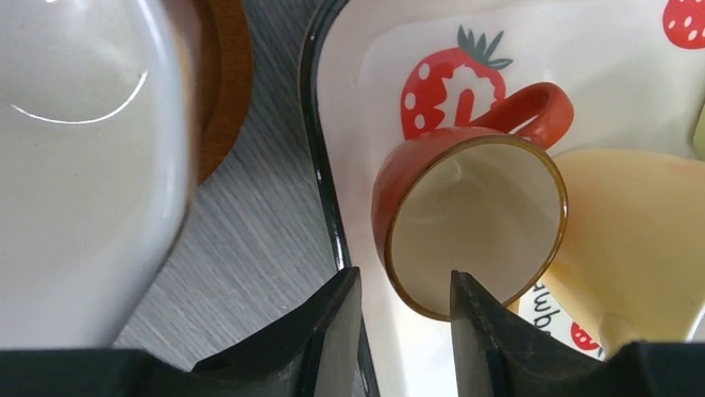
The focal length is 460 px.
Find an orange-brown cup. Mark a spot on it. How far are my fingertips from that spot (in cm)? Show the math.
Where the fingertips would meet: pixel (401, 283), depth ≈ 14.9 cm
Orange-brown cup: pixel (469, 209), depth ≈ 17.0 cm
Ahead = object depth - fingertip depth = 17.0 - 14.9 = 2.1 cm
Right of the fingertips ≈ 2.5 cm
Down from the fingertips ≈ -2.5 cm
Distance = √(ahead² + right² + down²) = √(2.1² + 2.5² + (-2.5)²) = 4.1 cm
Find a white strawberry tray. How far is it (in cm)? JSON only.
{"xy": [432, 39], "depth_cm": 17.1}
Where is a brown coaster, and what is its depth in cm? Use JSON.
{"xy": [224, 65], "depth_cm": 14.3}
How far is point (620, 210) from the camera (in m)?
0.153
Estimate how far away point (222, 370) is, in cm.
7.0
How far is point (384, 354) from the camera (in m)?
0.220
